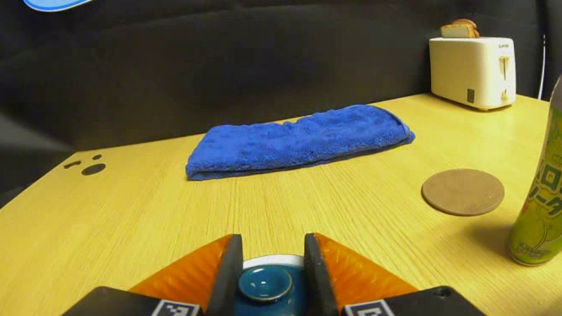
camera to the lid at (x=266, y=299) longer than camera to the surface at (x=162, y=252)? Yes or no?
no
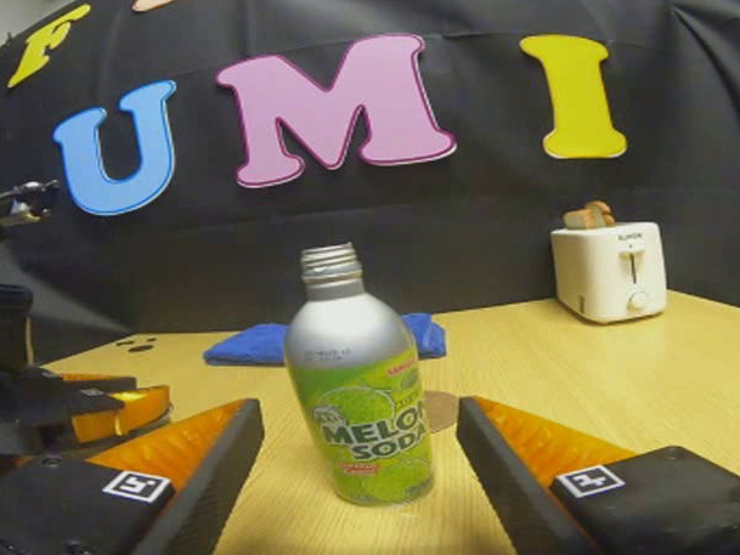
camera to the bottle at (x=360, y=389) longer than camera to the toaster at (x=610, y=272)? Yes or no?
no
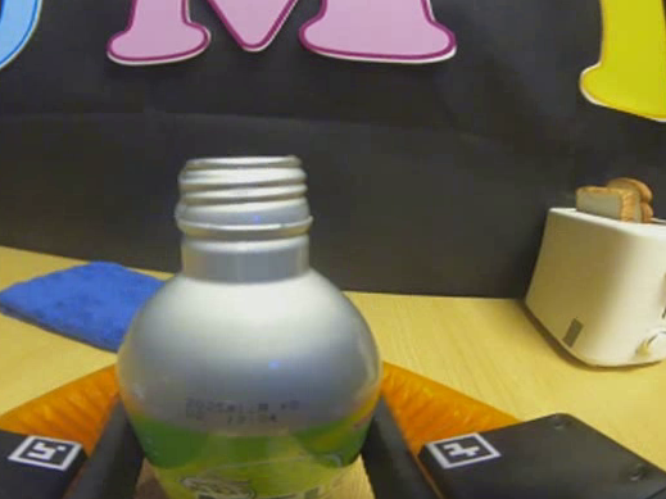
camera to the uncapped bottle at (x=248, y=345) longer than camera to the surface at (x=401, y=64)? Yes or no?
no
